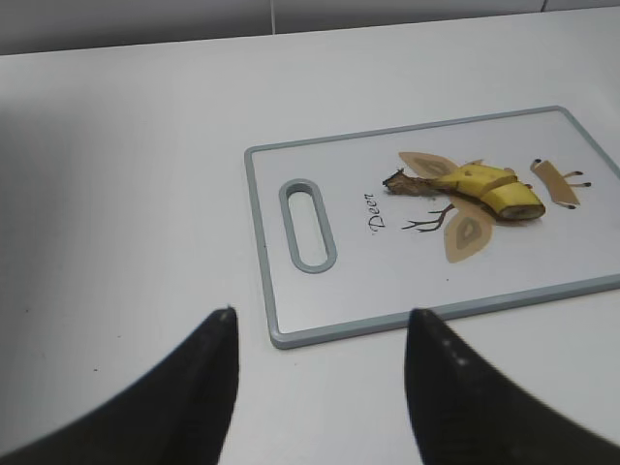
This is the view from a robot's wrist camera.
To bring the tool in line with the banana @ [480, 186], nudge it right.
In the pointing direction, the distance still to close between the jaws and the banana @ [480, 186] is 312 mm.
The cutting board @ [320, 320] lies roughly 253 mm from the fingertips.
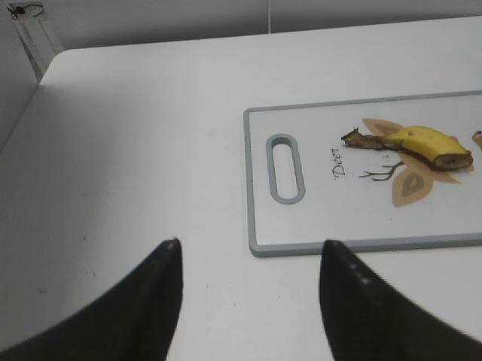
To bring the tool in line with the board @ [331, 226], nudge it right.
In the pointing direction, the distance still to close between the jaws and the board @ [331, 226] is 242 mm.
